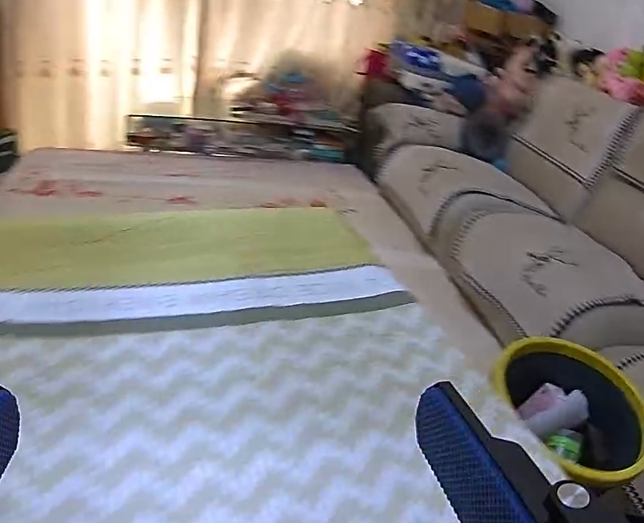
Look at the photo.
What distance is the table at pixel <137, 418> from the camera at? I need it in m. Estimated at 0.307 meters.
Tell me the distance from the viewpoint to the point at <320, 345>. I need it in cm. That's 42.3 centimeters.
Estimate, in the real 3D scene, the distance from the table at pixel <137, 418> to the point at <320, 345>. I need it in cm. Looks like 17.3 centimeters.
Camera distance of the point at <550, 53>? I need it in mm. 2166 millimeters or so.
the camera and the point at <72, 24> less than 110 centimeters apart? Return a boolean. False
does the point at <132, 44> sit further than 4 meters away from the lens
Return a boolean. False
